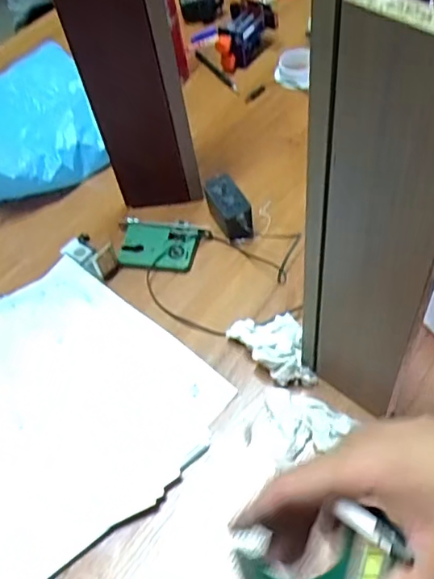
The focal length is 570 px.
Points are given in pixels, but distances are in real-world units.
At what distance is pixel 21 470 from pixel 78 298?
0.196 metres

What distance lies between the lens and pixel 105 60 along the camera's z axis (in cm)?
62.2

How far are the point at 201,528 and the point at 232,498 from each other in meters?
0.040

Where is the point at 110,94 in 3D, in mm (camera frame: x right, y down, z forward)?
(-115, -212, 653)

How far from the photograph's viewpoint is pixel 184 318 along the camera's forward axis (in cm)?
66.0

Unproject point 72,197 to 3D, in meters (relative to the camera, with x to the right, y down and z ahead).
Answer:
(-0.194, -0.122, 0.801)

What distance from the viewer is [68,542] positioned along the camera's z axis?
52.0 cm

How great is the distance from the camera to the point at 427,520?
0.235 meters

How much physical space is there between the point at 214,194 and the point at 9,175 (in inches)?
10.21

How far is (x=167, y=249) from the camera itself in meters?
0.707

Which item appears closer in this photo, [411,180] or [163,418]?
[411,180]

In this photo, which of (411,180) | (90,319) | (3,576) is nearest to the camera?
(411,180)

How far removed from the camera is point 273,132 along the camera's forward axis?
837mm

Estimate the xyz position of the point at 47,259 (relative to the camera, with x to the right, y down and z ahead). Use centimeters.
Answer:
(-21.3, -3.6, 74.9)

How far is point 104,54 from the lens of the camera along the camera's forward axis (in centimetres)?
61.7

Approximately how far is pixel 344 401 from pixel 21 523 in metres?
0.336

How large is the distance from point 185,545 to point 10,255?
0.432 meters

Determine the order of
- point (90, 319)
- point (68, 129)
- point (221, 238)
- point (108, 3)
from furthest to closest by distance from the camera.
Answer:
point (68, 129)
point (221, 238)
point (90, 319)
point (108, 3)

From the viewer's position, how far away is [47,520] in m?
0.536

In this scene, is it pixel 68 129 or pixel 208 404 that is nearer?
pixel 208 404

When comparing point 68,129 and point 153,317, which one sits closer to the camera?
point 153,317

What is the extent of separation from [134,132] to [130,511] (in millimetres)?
425

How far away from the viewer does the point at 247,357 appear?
24.08 inches
